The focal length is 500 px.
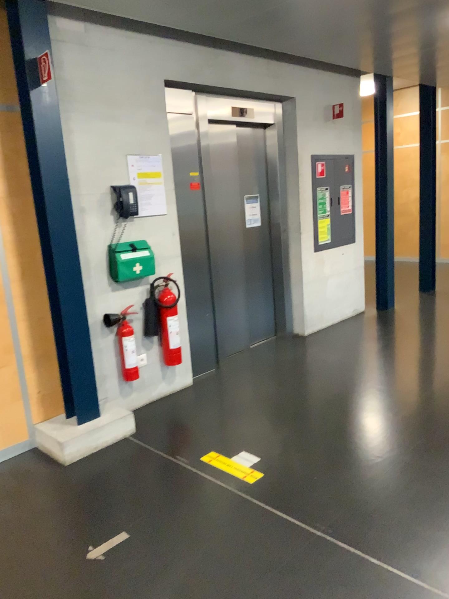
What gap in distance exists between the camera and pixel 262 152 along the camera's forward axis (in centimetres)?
484

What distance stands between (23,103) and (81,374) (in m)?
1.61

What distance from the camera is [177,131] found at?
381 cm

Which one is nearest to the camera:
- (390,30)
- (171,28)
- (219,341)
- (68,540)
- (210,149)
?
(68,540)

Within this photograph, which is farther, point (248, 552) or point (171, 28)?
point (171, 28)

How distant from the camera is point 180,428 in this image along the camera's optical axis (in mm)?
3248

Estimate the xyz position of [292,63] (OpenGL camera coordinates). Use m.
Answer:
(0.62, 2.07, -4.50)

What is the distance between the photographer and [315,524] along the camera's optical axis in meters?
2.23

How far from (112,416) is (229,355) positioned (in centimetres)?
157

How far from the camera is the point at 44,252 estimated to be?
299 centimetres

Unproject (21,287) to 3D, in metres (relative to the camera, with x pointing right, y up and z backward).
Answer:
(-1.23, 0.03, -3.02)

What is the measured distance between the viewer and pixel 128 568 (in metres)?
2.04

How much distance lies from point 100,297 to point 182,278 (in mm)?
748

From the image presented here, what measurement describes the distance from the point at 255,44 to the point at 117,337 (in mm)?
2505

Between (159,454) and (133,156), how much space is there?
6.47 ft

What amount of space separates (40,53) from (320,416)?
2.72 m

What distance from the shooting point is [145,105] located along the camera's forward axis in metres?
3.49

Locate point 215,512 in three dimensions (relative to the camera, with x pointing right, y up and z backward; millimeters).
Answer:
(-40, -1040, -2367)

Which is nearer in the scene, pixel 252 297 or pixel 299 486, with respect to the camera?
pixel 299 486

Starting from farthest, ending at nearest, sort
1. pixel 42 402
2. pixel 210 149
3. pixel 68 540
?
1. pixel 210 149
2. pixel 42 402
3. pixel 68 540

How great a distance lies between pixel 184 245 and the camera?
389 cm

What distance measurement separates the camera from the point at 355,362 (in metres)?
4.16

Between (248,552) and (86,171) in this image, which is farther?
(86,171)
